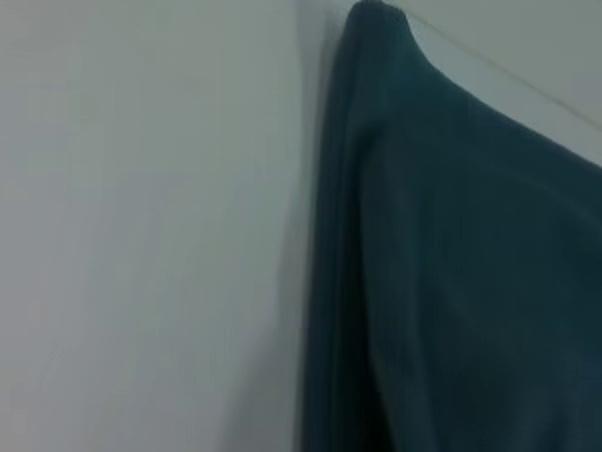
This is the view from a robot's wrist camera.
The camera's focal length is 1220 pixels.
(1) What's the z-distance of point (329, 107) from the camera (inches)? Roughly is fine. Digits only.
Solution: 12
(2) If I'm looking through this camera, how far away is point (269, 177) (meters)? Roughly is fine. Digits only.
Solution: 0.27
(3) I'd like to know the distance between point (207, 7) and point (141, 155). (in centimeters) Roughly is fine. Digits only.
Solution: 6
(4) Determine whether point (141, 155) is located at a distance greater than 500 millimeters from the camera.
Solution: no
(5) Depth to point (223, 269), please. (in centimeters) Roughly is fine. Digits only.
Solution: 25
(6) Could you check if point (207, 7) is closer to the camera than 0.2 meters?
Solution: no
